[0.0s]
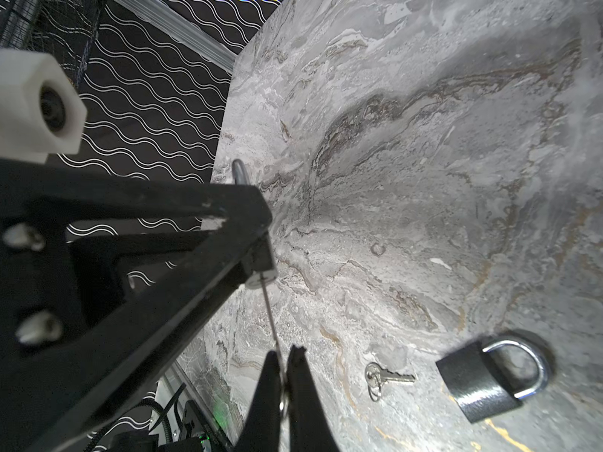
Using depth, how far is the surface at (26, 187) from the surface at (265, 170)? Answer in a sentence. Taking depth into account, the surface at (26, 187) and the surface at (265, 170) are 35.7 cm apart.
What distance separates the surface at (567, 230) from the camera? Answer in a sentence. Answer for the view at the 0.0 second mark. In camera coordinates, the surface at (567, 230) has a depth of 14.7 cm.
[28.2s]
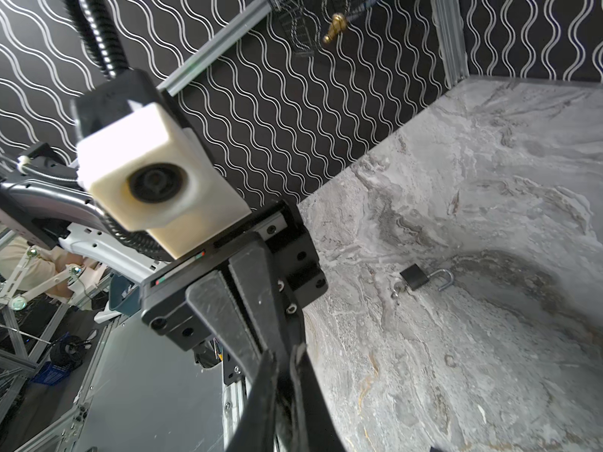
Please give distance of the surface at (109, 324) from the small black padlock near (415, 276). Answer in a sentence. Measured in 3D, the distance from the surface at (109, 324) to the small black padlock near (415, 276) is 95.4 cm.
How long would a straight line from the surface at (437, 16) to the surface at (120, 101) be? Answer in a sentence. A string stretched from the surface at (437, 16) to the surface at (120, 101) would measure 80.6 cm.
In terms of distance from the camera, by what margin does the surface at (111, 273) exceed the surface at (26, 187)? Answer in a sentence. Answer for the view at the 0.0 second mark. Measured from the camera, the surface at (111, 273) sits behind the surface at (26, 187) by 4.2 cm.
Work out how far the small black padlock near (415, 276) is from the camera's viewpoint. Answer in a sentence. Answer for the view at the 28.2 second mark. The small black padlock near (415, 276) sits 39.1 cm from the camera.
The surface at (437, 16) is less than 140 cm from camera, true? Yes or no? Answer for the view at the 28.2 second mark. yes
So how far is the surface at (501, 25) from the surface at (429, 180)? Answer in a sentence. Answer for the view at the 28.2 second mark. The direct distance between the surface at (501, 25) and the surface at (429, 180) works out to 36.7 cm.
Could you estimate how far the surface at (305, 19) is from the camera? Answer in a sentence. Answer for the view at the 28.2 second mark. The image puts the surface at (305, 19) at a depth of 54.6 cm.
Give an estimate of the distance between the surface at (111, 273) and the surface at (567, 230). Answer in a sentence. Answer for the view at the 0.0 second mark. A straight line from the surface at (111, 273) to the surface at (567, 230) would be 22.7 cm long.
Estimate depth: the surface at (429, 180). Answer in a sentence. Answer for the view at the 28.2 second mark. From where the picture was taken, the surface at (429, 180) is about 51.0 cm away.
